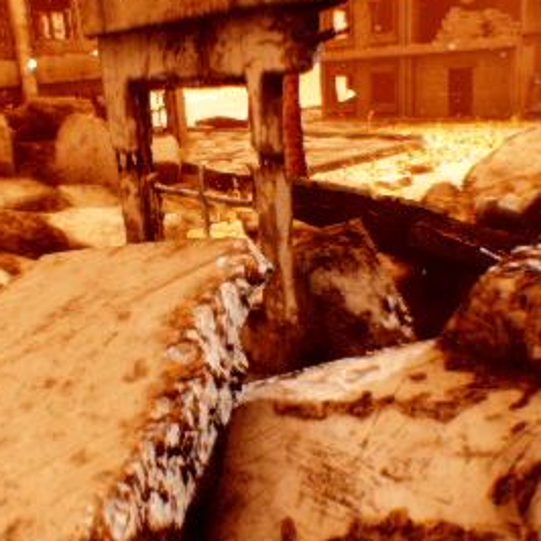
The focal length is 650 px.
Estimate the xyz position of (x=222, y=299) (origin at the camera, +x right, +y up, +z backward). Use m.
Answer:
(-0.25, -0.14, -3.19)

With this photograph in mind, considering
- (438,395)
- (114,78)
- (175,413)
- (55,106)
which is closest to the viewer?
(175,413)

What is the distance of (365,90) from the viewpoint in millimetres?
31498

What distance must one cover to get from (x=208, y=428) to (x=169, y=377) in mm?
281

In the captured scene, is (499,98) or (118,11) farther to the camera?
(499,98)

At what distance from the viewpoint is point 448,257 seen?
19.2 feet

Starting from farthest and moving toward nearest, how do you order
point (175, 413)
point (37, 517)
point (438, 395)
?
point (438, 395) → point (175, 413) → point (37, 517)

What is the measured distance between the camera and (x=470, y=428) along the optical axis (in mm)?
2871

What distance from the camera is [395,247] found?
252 inches

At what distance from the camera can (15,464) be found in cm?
251

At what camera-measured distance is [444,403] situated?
2981 millimetres

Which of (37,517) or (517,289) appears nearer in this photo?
(37,517)

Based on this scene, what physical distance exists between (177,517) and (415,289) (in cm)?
558

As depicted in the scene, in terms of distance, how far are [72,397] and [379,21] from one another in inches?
1402

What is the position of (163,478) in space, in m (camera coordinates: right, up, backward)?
(-0.43, -0.80, -2.50)

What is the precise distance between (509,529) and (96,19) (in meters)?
4.16

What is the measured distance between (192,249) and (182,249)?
0.23ft

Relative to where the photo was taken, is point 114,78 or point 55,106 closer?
point 114,78

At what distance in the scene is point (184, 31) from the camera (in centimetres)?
420

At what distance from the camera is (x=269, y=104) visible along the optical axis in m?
3.86

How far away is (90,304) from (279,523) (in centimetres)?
144

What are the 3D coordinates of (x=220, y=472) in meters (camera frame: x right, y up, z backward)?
(-0.25, -0.94, -3.07)

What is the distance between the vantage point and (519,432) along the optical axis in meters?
2.83
